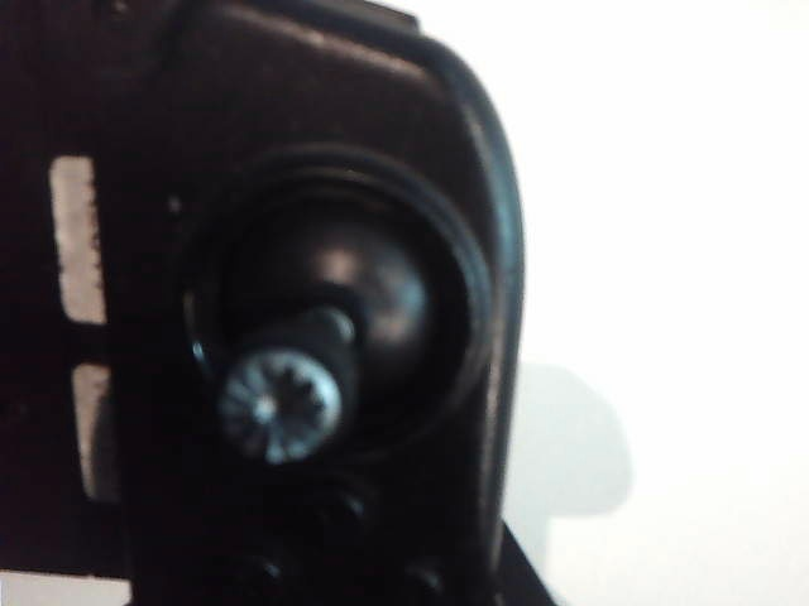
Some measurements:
**Question:** Determine how far the end effector tips are from the twin stick at pixel (x=281, y=402).
**Answer:** Around 4.7cm, I'd say.

